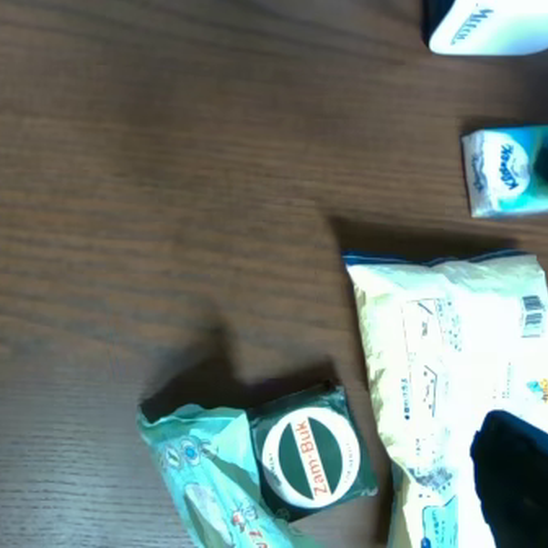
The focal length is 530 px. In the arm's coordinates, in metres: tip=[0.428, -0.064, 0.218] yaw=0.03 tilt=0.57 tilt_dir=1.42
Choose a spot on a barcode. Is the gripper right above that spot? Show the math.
Barcode: pixel (530, 302)
Where the gripper would land: (168, 352)
Gap right in the image ≈ 0.200 m
Gap up in the image ≈ 0.031 m
Image right, in the arm's axes = (cos(yaw), sin(yaw)) = (cos(0.03), sin(0.03)) = (1.000, 0.030)
Image up, in the arm's axes = (-sin(yaw), cos(yaw)) = (-0.030, 1.000)
Move = gap right * image right + gap up * image up = 0.200 * (1.000, 0.030) + 0.031 * (-0.030, 1.000) = (0.199, 0.037) m
Goal = tip + move = (0.428, -0.064) + (0.199, 0.037) = (0.627, -0.027) m
Distance to move = sqrt(0.199^2 + 0.037^2) = 0.202 m
Lined up (within 0.02 m)? 0.202 >= 0.02, so no
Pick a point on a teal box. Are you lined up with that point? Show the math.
Teal box: pixel (509, 191)
Where the gripper would land: (168, 352)
Gap right in the image ≈ 0.202 m
Gap up in the image ≈ 0.098 m
Image right, in the arm's axes = (cos(yaw), sin(yaw)) = (cos(0.03), sin(0.03)) = (1.000, 0.030)
Image up, in the arm's axes = (-sin(yaw), cos(yaw)) = (-0.030, 1.000)
Move = gap right * image right + gap up * image up = 0.202 * (1.000, 0.030) + 0.098 * (-0.030, 1.000) = (0.199, 0.104) m
Goal = tip + move = (0.428, -0.064) + (0.199, 0.104) = (0.627, 0.040) m
Distance to move = sqrt(0.199^2 + 0.104^2) = 0.225 m
Lined up (within 0.02 m)? 0.225 >= 0.02, so no
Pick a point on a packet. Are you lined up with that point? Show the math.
Packet: pixel (459, 325)
Where the gripper would land: (168, 352)
Gap right in the image ≈ 0.149 m
Gap up in the image ≈ 0.019 m
Image right, in the arm's axes = (cos(yaw), sin(yaw)) = (cos(0.03), sin(0.03)) = (1.000, 0.030)
Image up, in the arm's axes = (-sin(yaw), cos(yaw)) = (-0.030, 1.000)
Move = gap right * image right + gap up * image up = 0.149 * (1.000, 0.030) + 0.019 * (-0.030, 1.000) = (0.148, 0.023) m
Goal = tip + move = (0.428, -0.064) + (0.148, 0.023) = (0.576, -0.041) m
Distance to move = sqrt(0.148^2 + 0.023^2) = 0.150 m
Lined up (within 0.02 m)? 0.150 >= 0.02, so no
